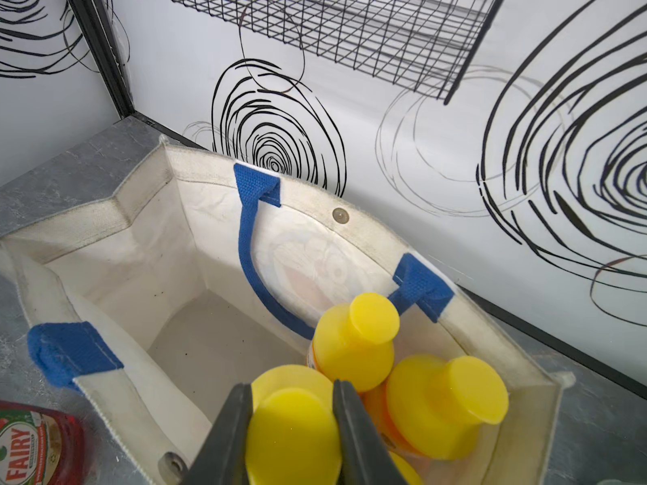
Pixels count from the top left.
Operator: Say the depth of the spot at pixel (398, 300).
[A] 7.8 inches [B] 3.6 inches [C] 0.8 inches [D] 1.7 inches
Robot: A
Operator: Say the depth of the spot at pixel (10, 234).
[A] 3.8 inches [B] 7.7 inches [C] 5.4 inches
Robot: C
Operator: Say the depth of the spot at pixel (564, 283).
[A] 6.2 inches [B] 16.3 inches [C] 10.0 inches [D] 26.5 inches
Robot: B
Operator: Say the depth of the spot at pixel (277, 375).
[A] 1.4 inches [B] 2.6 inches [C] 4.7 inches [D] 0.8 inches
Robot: C
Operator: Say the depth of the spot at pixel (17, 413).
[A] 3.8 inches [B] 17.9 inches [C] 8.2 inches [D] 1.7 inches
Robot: C
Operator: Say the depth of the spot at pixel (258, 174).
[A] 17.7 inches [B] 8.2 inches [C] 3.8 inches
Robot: B
